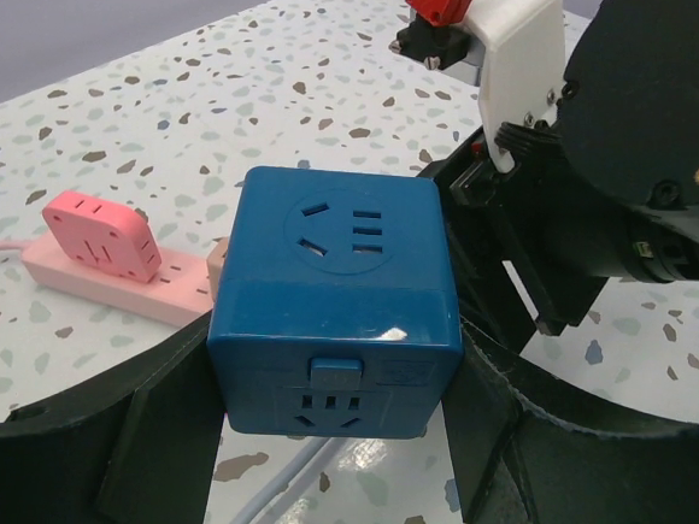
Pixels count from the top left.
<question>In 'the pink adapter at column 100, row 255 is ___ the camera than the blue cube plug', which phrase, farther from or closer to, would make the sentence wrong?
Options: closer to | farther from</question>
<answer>closer to</answer>
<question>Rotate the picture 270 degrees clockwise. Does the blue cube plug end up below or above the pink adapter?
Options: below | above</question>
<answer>above</answer>
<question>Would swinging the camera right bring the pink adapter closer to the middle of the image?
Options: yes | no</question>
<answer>no</answer>
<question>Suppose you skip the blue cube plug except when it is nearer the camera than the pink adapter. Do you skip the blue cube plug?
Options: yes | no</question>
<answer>no</answer>
